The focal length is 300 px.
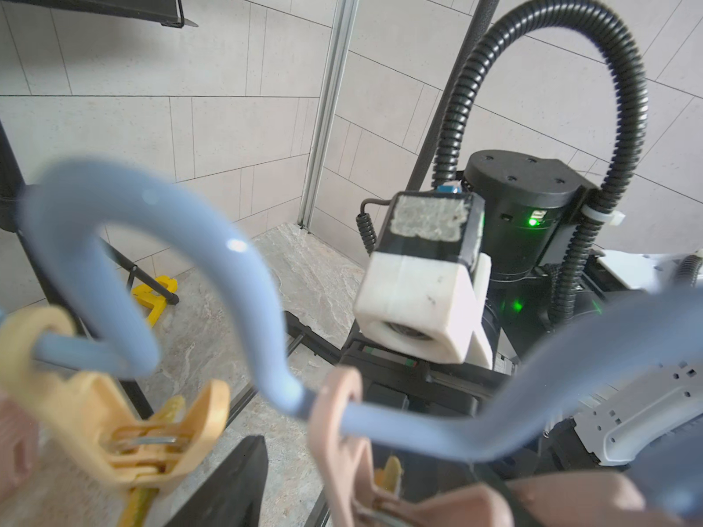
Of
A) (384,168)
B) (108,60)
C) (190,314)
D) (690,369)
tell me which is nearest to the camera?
(690,369)

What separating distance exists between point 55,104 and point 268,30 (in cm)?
36.2

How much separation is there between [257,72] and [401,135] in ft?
1.15

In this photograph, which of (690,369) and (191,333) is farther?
(191,333)

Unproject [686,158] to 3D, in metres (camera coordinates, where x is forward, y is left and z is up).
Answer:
(0.515, -0.587, 0.172)

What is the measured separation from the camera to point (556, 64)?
0.56 metres

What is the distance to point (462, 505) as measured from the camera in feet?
0.22

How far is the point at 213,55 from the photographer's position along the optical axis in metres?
0.50

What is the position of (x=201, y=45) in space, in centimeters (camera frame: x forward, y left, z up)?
(48.0, 23.6, 32.1)

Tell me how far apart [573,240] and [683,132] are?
22.71 inches

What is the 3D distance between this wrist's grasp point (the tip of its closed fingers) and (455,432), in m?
0.03

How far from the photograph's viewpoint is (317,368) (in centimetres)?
56.1

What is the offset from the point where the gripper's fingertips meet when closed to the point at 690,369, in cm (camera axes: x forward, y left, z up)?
(23.3, -38.8, -5.9)

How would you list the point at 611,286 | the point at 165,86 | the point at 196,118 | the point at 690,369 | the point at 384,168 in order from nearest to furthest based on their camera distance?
the point at 611,286
the point at 690,369
the point at 165,86
the point at 196,118
the point at 384,168

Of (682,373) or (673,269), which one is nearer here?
(673,269)

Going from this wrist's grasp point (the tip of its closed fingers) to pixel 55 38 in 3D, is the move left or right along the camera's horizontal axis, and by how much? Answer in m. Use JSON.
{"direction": "left", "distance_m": 0.335}

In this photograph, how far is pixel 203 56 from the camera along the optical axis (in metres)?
0.49

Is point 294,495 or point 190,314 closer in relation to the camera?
point 294,495

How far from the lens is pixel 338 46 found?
72.7 cm

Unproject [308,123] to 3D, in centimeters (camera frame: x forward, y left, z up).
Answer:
(78.7, 11.4, 34.2)

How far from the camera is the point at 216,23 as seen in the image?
0.48 meters

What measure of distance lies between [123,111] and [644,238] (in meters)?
0.93

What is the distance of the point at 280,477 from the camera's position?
405mm

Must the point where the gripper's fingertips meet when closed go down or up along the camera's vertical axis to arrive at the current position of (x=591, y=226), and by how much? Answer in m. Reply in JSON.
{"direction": "up", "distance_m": 0.074}

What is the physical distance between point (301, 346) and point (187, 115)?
437 mm

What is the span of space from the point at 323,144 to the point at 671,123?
72.7 centimetres

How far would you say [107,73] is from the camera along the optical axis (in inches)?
15.73
